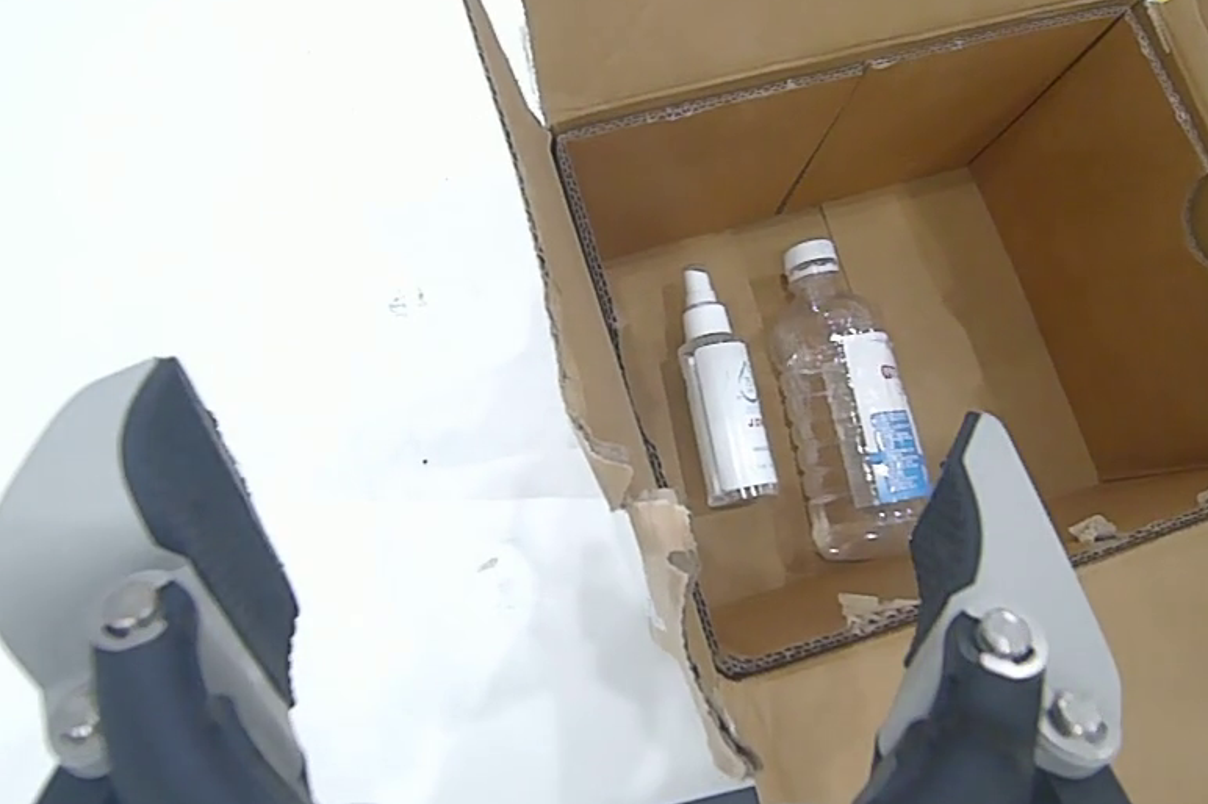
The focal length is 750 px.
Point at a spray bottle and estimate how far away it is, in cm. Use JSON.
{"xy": [729, 401], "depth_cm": 41.6}
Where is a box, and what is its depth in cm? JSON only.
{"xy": [1128, 301], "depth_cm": 40.1}
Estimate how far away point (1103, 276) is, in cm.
41.2
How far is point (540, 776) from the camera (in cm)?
40.9
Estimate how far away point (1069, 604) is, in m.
0.092
